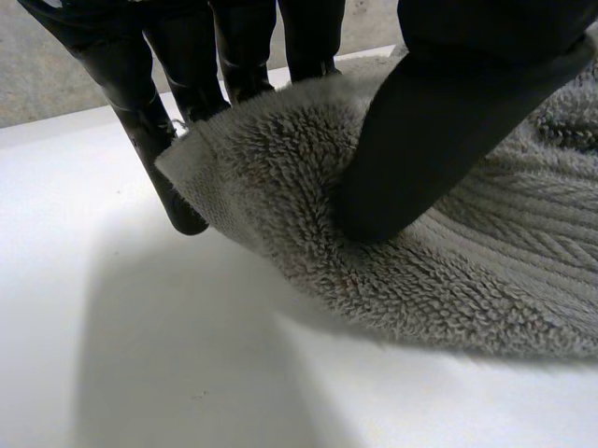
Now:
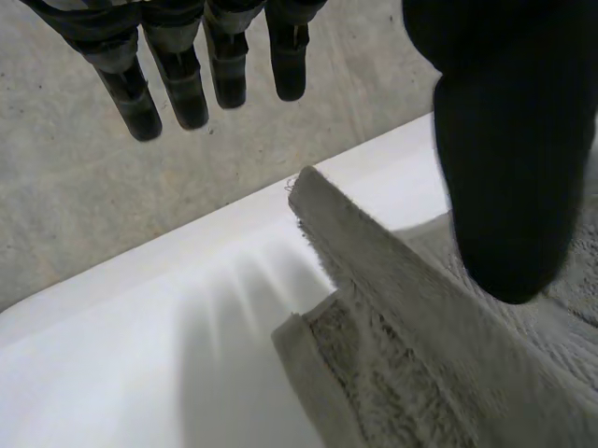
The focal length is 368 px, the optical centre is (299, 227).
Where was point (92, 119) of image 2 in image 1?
out of view
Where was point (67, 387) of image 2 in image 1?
out of view
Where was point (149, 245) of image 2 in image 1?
[21, 127]
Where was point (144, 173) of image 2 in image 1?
[20, 51]
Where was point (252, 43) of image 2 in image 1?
out of view
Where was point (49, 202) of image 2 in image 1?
out of view
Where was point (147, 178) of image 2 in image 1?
[23, 58]
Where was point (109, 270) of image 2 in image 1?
out of view
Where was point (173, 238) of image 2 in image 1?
[48, 124]
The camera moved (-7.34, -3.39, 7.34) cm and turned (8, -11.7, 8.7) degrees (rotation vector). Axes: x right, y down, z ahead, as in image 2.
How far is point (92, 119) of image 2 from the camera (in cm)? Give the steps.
Match in image 1: out of view, so can't triangulate
Depth by eye ≈ 44.6 cm
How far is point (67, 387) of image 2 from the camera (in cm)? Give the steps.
Match in image 1: out of view, so can't triangulate
Depth by eye ≈ 26.6 cm
